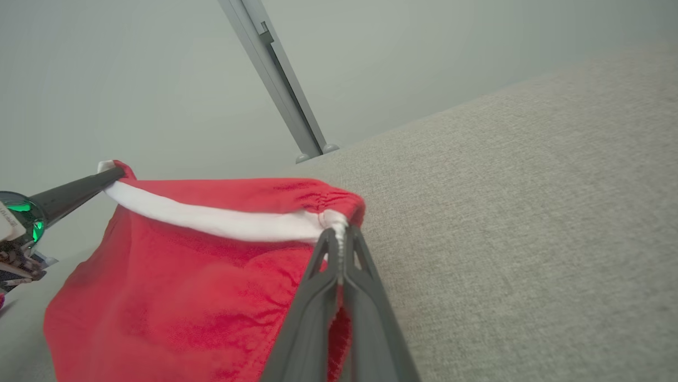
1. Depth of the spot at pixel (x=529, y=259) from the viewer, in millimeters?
122 millimeters
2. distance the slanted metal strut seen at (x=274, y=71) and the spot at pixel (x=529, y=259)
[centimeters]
57.0 centimeters
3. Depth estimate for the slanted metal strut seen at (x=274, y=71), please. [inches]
22.5 inches
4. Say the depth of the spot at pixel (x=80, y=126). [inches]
24.4 inches
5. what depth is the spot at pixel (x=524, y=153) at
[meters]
0.182 meters
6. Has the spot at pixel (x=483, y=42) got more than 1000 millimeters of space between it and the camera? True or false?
false
